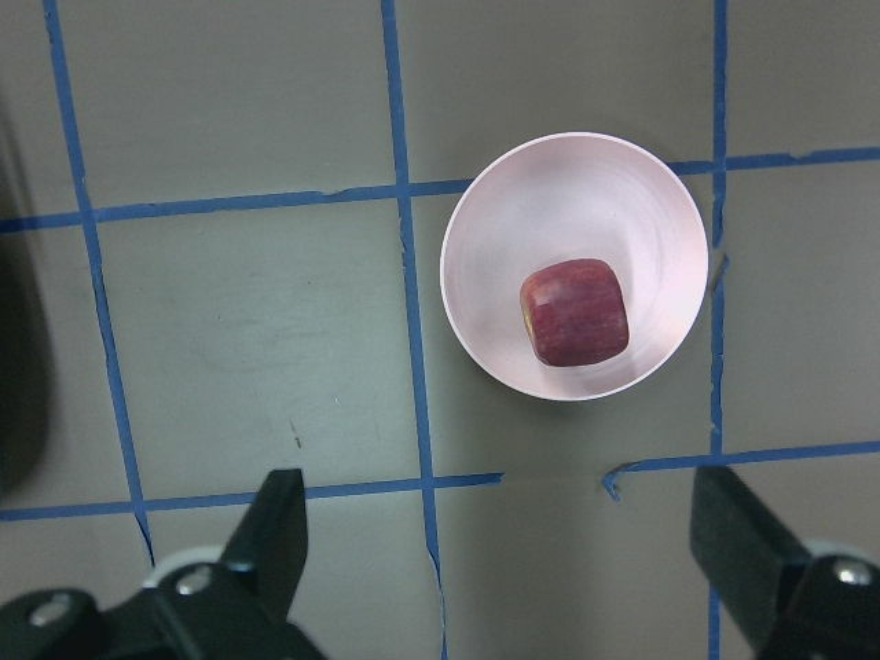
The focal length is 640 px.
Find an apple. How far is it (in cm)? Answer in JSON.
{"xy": [572, 299], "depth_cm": 42.4}
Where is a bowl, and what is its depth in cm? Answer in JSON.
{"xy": [567, 195], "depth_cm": 48.0}
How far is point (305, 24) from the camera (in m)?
0.457
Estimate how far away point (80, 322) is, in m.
0.495
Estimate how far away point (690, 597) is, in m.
0.554
